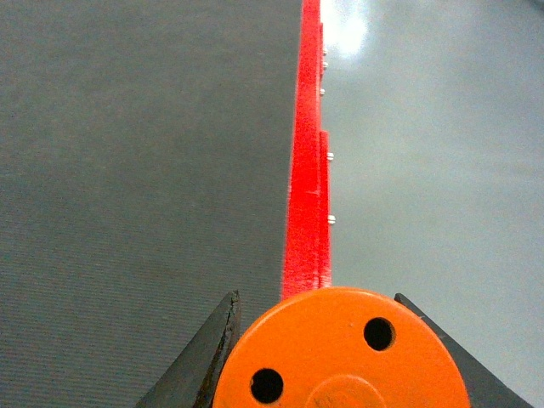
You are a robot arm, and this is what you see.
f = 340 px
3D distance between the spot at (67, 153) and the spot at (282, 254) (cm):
23.5
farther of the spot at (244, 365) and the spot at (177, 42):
spot at (177, 42)
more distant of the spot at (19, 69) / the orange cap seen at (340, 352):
spot at (19, 69)
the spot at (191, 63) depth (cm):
45.6
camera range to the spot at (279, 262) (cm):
28.2
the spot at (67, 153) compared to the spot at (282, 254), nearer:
spot at (282, 254)
